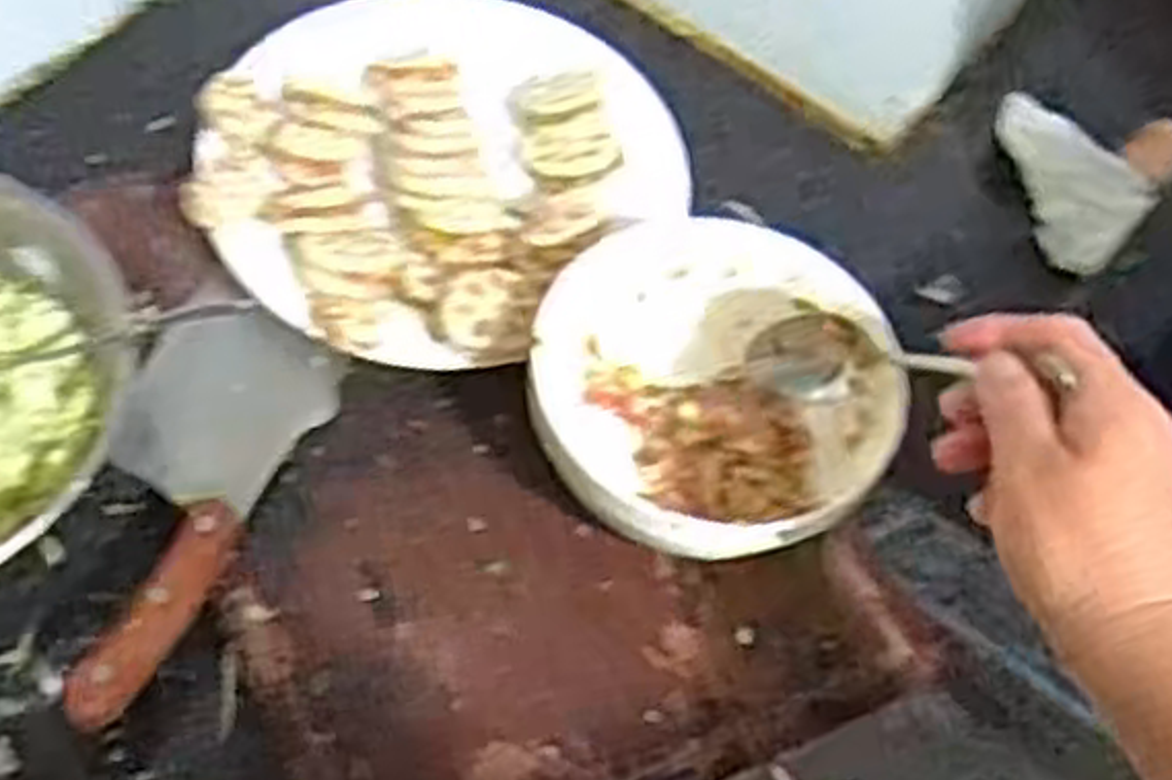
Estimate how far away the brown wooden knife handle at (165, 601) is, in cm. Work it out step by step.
Endpoints: (232, 508), (73, 726)
True size ≈ 11.1 cm
Apparent size = sqrt((232 - 73)^2 + (726 - 508)^2) = 270 px
Focal length ≈ 1430 px
Distance from the camera = focal length * true size / apparent size = 1430 * 11.1 / 270 = 58.8 cm
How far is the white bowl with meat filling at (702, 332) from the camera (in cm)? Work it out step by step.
Endpoints: (527, 388), (911, 388)
True size ≈ 16.8 cm
Apparent size = 911 - 527 = 384 px
Distance from the camera = focal length * true size / apparent size = 1430 * 16.8 / 384 = 62.6 cm
